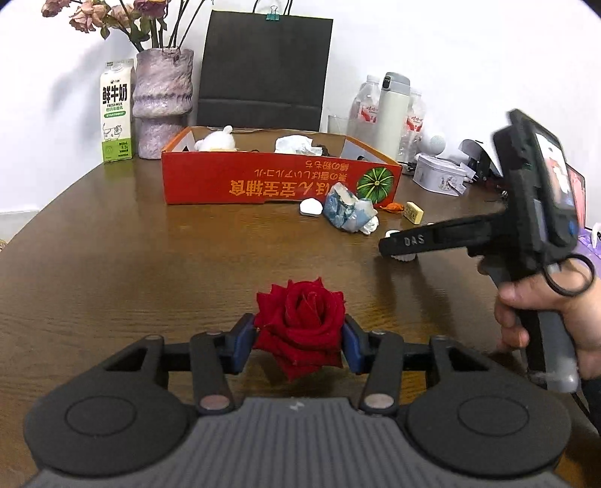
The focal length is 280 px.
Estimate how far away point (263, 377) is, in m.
0.157
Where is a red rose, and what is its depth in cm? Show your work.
Location: (299, 321)
Edge pixels: (258, 328), (341, 329)
Size in the image = √((341 − 258)² + (329 − 328)²) = 83 px
Actual size ≈ 4.0 cm
Distance from the camera = focal length × actual size ÷ size in the image = 280 × 4.0 ÷ 83 = 13.5 cm
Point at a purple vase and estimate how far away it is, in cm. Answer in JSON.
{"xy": [163, 71], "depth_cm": 41.4}
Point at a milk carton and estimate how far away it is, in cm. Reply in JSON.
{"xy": [117, 80], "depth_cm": 41.3}
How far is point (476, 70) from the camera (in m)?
0.591
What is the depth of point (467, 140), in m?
0.672
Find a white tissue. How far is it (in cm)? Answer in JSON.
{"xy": [291, 144], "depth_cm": 47.1}
